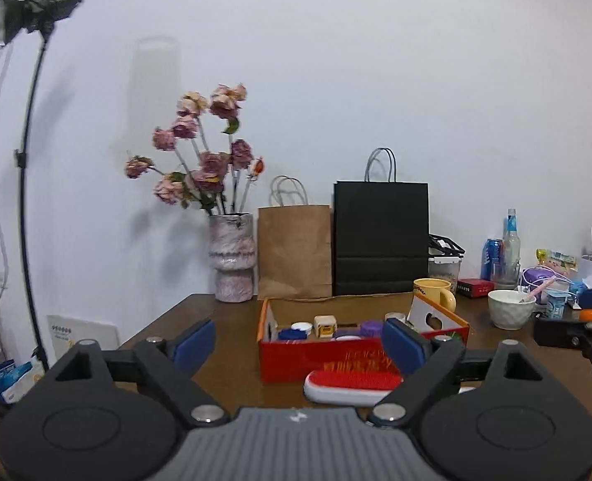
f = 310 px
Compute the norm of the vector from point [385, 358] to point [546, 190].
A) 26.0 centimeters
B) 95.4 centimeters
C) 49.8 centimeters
B)
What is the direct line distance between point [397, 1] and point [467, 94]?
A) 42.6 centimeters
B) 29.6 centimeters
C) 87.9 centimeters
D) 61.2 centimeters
A)
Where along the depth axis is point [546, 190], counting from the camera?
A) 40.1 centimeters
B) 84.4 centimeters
B)
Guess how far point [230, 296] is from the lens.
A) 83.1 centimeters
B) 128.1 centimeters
A)
